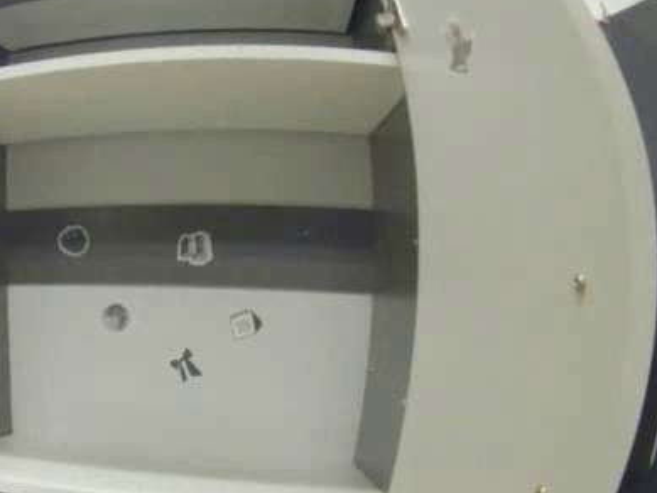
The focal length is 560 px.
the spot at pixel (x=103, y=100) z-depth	52 cm.
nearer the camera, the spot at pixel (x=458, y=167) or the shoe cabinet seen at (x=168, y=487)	The spot at pixel (x=458, y=167).
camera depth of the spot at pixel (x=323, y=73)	47 cm.
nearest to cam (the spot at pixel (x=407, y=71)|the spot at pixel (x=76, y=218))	The spot at pixel (x=407, y=71).
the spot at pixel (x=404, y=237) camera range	57 cm.
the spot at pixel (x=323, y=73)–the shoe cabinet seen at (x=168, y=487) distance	47 cm.
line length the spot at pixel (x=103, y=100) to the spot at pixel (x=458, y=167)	36 cm.
